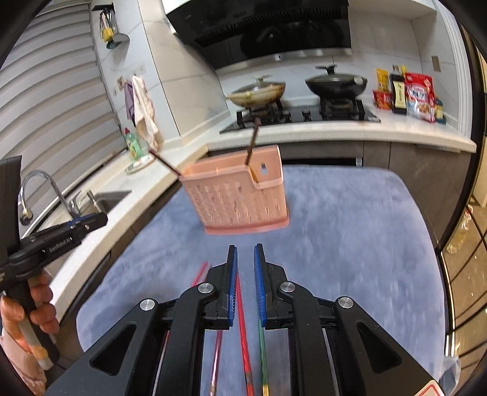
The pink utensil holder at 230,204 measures 18 cm across.
